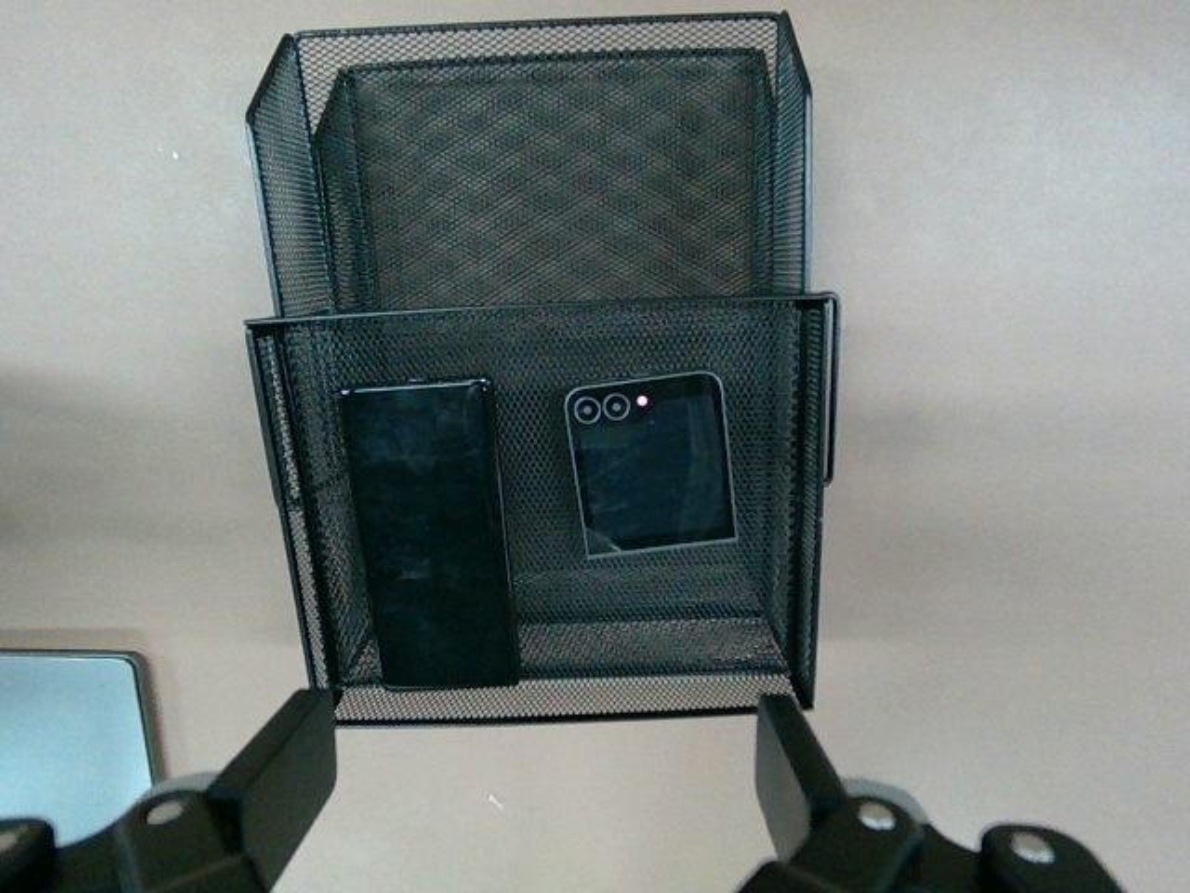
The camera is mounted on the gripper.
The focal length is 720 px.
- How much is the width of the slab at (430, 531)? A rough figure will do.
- Around 7 cm.
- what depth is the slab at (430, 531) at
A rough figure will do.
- Around 34 cm.
